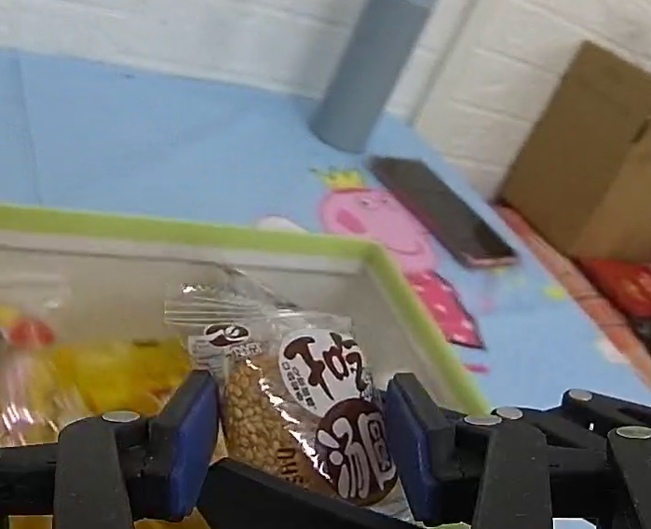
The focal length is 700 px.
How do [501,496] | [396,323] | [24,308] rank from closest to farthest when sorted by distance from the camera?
1. [501,496]
2. [24,308]
3. [396,323]

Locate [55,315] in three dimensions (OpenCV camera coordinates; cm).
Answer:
(-12.4, 2.4, 30.2)

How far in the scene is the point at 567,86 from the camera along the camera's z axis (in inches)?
34.76

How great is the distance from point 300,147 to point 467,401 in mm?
391

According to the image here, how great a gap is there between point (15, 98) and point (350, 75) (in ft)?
1.002

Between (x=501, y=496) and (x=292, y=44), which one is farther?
(x=292, y=44)

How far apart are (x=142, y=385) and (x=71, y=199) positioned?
7.52 inches

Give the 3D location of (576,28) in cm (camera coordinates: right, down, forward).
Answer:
(33.2, -30.7, 83.6)

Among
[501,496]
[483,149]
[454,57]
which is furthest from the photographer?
[483,149]

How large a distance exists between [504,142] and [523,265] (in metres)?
0.350

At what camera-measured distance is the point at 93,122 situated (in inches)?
20.36

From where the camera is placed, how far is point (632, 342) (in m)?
0.779

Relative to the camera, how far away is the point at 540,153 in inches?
36.29

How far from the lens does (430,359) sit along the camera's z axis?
314 millimetres

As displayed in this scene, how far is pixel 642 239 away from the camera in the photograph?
3.148 ft

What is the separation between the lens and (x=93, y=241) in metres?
0.287

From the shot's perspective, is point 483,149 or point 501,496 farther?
point 483,149

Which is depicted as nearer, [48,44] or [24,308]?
[24,308]

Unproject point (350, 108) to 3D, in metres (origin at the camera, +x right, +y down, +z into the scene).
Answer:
(0.024, -0.148, 0.649)

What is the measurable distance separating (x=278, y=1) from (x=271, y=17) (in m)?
0.018

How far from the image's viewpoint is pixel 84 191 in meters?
0.443

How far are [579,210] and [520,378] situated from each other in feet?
1.519

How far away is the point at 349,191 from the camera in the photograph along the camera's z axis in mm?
604
